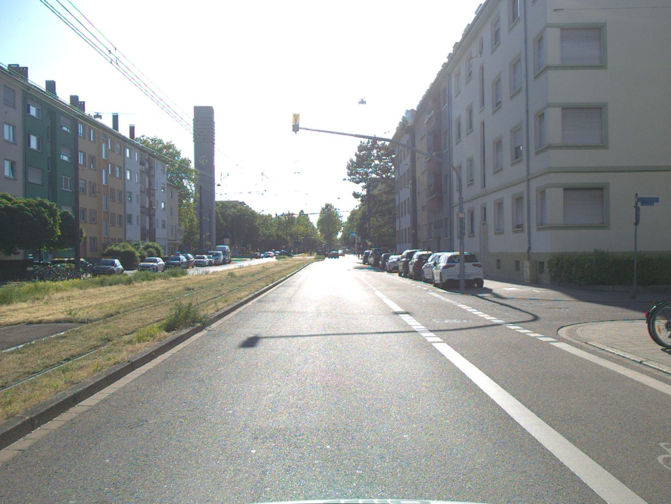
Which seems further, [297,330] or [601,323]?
[601,323]

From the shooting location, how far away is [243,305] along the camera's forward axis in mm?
19653

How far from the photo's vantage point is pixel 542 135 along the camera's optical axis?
94.9ft

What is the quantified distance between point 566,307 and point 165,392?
13720mm

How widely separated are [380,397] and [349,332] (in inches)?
228

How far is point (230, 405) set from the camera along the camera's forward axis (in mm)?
7019

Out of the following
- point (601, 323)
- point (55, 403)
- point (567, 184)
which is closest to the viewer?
point (55, 403)

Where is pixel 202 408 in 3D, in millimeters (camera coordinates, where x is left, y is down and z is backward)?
(1326, 1491, -6789)

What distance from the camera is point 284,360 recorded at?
32.1 ft

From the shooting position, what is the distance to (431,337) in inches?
477

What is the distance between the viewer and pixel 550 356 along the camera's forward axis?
32.6ft

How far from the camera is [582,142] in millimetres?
26870

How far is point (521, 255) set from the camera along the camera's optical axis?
3174 cm

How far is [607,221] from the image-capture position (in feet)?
88.2

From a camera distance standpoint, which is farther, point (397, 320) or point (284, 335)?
point (397, 320)

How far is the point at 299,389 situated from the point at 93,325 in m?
7.88

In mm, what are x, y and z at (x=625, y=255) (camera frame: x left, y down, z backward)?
(-10085, 106, -23452)

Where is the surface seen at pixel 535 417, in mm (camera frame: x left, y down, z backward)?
(-1846, 1453, -6231)

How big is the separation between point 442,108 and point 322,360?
4505 cm

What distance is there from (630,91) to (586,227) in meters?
5.57

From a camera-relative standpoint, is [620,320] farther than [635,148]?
No

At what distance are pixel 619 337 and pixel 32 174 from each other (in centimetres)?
5815

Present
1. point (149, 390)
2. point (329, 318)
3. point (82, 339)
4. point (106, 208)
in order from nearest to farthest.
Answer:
point (149, 390)
point (82, 339)
point (329, 318)
point (106, 208)
